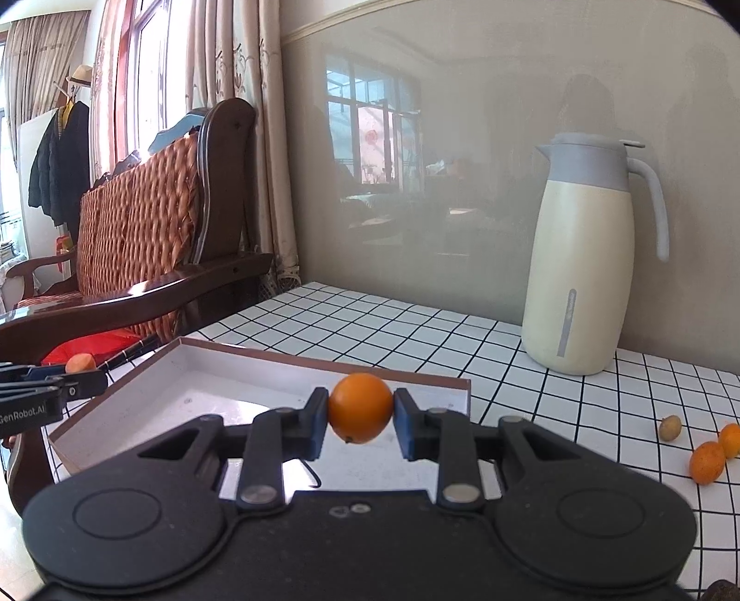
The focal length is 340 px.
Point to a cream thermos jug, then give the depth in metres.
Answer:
(582,277), 0.305 metres

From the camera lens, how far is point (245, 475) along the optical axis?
61 mm

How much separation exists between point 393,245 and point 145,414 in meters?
0.467

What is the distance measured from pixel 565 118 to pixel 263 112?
561mm

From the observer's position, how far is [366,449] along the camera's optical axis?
0.892ft

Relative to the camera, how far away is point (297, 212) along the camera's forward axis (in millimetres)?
705

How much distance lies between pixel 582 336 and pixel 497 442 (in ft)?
1.029

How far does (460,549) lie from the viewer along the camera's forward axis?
0.043m

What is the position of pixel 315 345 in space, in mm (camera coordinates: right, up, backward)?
(-60, -42, -448)

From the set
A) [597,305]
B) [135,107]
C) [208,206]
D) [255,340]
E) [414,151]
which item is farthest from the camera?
[135,107]

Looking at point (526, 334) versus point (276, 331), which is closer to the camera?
point (526, 334)

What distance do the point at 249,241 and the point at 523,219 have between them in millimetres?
546

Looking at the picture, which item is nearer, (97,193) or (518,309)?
(518,309)

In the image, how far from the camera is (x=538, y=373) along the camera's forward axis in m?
0.359

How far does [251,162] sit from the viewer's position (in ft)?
2.127

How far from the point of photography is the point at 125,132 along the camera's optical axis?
1.433 m

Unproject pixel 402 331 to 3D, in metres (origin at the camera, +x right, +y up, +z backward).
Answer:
(0.057, -0.026, -0.477)

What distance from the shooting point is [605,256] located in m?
0.289
